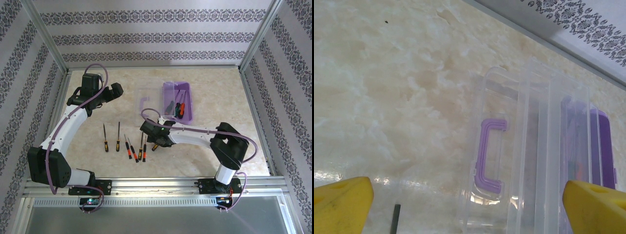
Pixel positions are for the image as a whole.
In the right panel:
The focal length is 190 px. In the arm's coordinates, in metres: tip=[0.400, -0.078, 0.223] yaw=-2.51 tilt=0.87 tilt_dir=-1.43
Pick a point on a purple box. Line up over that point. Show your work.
Purple box: at (605, 141)
Where the gripper would land: (395, 178)
Error right in the image ~ 0.412 m
Error up in the image ~ 0.075 m
Image right, in the arm's axes = (cos(yaw), sin(yaw)) = (cos(-2.51), sin(-2.51)) = (-0.807, -0.590)
Image up, in the arm's axes = (-sin(yaw), cos(yaw)) = (0.590, -0.807)
Move = error right * image right + error up * image up = 0.412 * (-0.807, -0.590) + 0.075 * (0.590, -0.807) = (-0.288, -0.304) m
Target = tip + move = (0.400, -0.078) + (-0.288, -0.304) = (0.112, -0.382) m
Length of the move = sqrt((-0.288)**2 + (-0.304)**2) = 0.419 m
Lined up before moving (within 0.02 m)? 0.419 >= 0.02, so no
